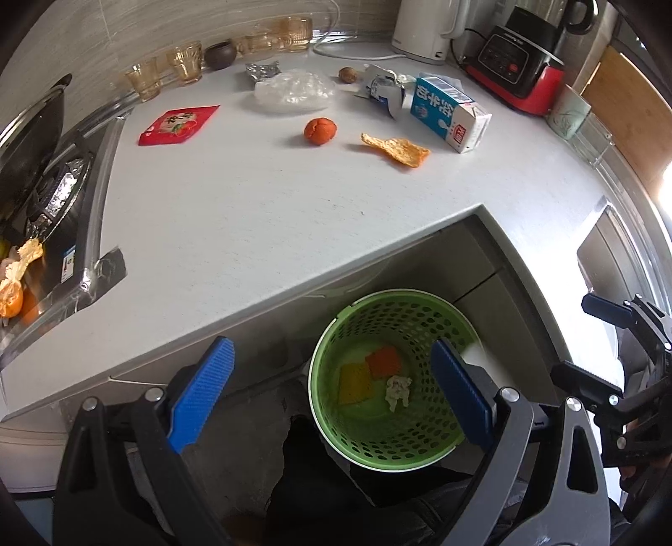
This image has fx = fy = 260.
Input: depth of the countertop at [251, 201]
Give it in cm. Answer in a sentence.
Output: Along the camera's viewing axis, the countertop at [251, 201] is 23.5 centimeters out.
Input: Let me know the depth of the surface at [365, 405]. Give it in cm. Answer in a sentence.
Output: The z-distance from the camera to the surface at [365, 405] is 53.0 centimeters.
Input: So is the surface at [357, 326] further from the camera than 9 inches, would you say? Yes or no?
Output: yes
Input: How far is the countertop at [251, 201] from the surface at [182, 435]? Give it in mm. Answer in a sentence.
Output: The distance from the countertop at [251, 201] to the surface at [182, 435] is 214 millimeters.
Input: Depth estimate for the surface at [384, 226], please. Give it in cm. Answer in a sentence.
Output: Relative to the camera, the surface at [384, 226] sits at a depth of 22.9 centimeters.
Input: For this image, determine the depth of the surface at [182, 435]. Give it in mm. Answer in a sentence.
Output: Looking through the camera, the surface at [182, 435] is about 60 millimeters away.
